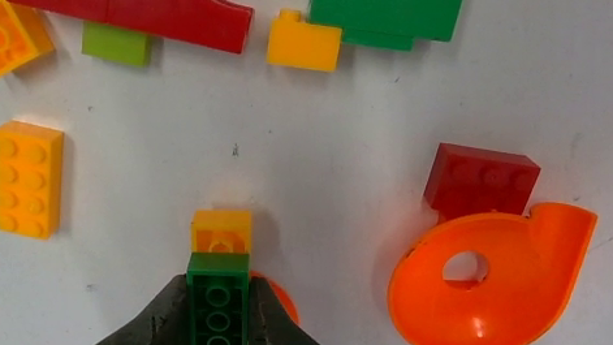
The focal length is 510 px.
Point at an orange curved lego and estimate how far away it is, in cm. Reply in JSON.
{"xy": [460, 320], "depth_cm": 14.7}
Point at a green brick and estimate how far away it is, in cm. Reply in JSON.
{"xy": [217, 275], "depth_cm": 13.0}
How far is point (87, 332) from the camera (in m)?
0.178
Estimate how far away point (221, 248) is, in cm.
13.8
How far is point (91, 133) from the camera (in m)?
0.145
